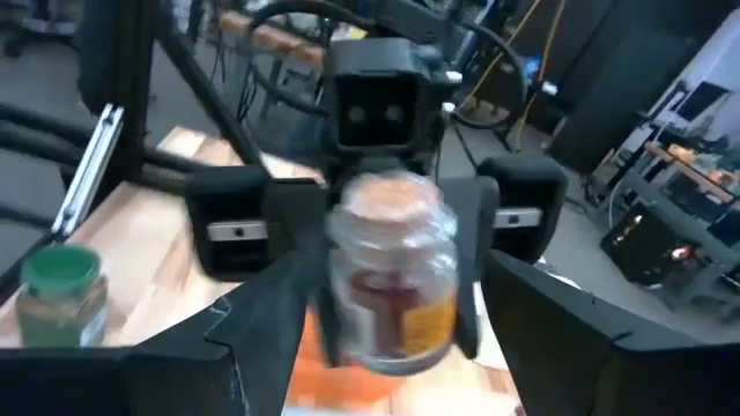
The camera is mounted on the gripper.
To spot the green cap seen at (x=60, y=269) near the beginning of an edge-to-edge sweep of the photo, should the sweep begin at the left or right edge? -> left
From the camera's view, if a tape measure were pulled out from the green cap seen at (x=60, y=269) to reach the gripper, which way would it extend, right or left? -> right
